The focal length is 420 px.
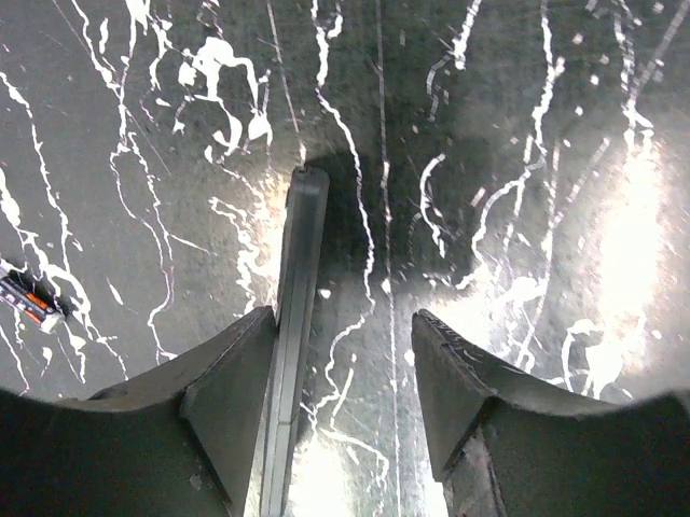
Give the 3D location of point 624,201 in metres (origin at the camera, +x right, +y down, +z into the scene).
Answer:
(0.103, -0.023, 0.155)

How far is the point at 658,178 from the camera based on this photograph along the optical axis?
150mm

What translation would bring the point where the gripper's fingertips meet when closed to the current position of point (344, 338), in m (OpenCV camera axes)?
(0.001, 0.015, 0.041)

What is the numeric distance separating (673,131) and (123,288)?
0.767 ft

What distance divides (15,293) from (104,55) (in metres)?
0.120

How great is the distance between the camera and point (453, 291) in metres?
0.176

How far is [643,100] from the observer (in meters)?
0.143

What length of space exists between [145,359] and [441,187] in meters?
0.166

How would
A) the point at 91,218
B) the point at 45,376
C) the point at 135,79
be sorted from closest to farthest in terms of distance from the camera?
the point at 135,79, the point at 91,218, the point at 45,376

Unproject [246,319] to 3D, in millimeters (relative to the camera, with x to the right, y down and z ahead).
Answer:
(-31, 18, 130)

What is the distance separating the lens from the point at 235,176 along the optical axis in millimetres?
173

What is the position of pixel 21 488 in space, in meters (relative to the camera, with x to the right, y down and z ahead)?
(-0.031, 0.022, 0.040)

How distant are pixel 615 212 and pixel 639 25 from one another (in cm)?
6.3

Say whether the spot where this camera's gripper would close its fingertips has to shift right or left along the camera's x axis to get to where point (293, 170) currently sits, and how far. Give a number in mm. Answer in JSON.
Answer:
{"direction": "left", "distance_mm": 19}

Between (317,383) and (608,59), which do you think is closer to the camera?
(608,59)

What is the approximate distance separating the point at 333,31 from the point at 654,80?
0.366 feet

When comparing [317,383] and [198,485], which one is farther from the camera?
[317,383]

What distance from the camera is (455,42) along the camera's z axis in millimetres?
146

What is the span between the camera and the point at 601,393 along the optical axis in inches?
7.13

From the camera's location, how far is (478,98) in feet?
0.495

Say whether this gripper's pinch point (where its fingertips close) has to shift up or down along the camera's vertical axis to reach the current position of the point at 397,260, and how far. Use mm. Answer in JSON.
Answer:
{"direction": "up", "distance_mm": 20}

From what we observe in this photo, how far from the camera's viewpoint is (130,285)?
0.198 meters

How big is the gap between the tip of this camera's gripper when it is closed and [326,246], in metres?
0.039

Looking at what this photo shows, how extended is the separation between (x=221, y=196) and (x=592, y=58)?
5.78 inches

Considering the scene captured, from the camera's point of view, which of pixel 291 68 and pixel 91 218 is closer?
pixel 291 68

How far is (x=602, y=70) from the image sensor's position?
142 millimetres

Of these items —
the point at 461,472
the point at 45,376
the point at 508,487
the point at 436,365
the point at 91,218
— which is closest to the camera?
the point at 508,487
